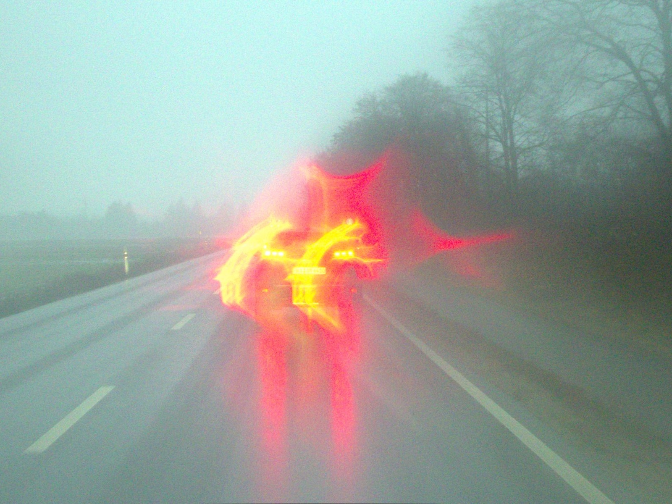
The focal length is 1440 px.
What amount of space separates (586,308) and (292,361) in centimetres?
1061

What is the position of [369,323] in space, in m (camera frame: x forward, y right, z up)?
(22.12, 0.52, -1.10)

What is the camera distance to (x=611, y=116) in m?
39.4

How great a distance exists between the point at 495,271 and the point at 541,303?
10004mm

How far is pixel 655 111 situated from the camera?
41736 mm

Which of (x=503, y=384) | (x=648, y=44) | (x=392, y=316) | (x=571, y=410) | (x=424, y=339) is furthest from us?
(x=648, y=44)

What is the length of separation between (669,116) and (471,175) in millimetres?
16626

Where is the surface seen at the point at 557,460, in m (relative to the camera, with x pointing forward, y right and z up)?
(9.68, 1.49, -1.39)

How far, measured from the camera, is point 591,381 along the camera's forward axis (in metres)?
16.2

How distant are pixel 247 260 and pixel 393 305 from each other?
92.6 inches

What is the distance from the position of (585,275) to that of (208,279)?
1316cm

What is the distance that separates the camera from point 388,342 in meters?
22.1

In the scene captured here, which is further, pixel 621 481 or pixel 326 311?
pixel 326 311

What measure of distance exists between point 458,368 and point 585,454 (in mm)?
5603

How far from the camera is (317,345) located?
22.5 meters

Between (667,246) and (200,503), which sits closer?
(200,503)

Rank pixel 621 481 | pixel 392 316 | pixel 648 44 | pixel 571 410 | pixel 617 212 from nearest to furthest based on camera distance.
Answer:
pixel 621 481, pixel 571 410, pixel 392 316, pixel 617 212, pixel 648 44

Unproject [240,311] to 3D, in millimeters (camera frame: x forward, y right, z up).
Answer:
(22100, -1469, -904)

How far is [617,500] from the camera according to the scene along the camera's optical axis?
811 cm

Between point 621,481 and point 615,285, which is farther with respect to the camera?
point 615,285

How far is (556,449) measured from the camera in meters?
10.0

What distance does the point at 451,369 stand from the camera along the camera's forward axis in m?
16.0

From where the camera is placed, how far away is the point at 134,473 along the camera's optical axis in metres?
8.91
